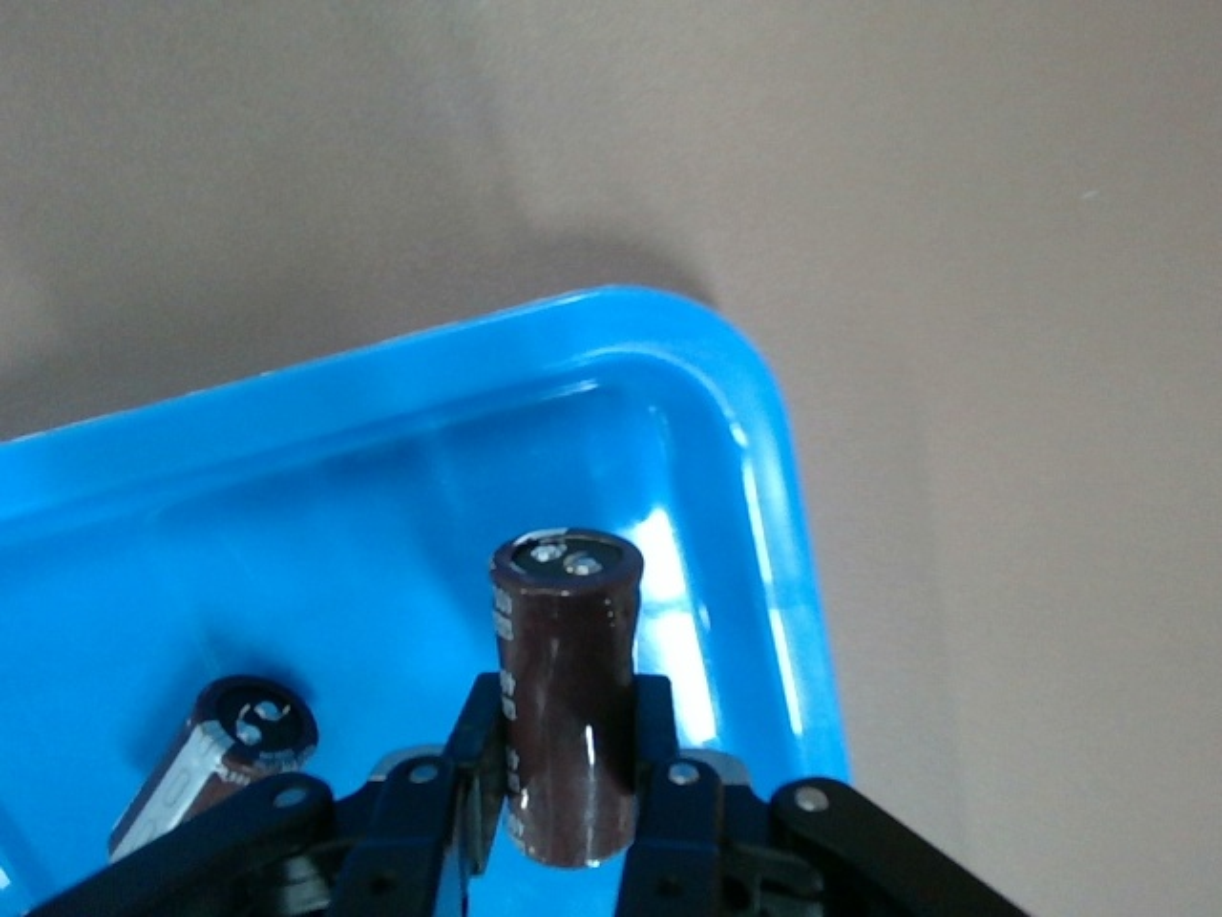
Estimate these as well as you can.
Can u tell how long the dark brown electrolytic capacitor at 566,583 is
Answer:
65 mm
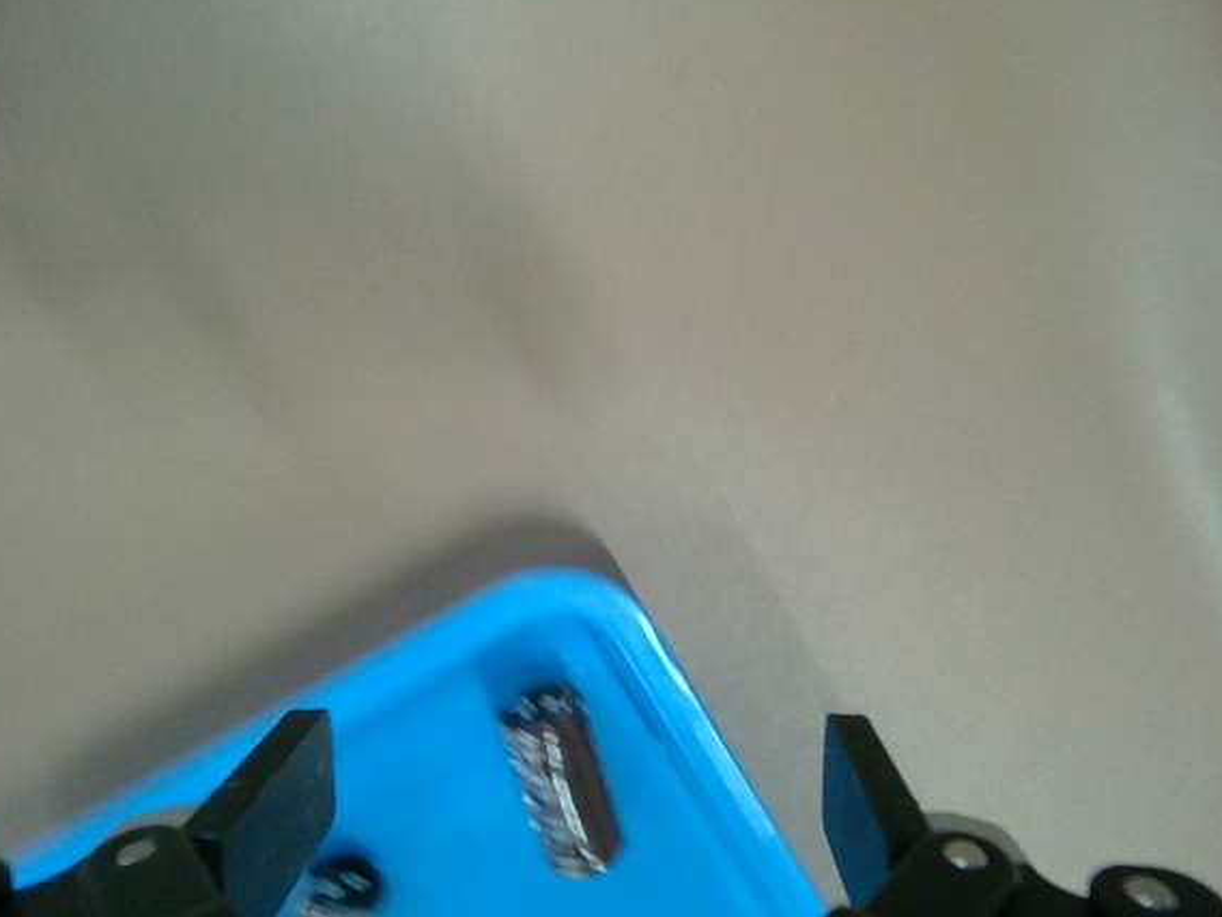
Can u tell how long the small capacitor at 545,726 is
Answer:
71 mm
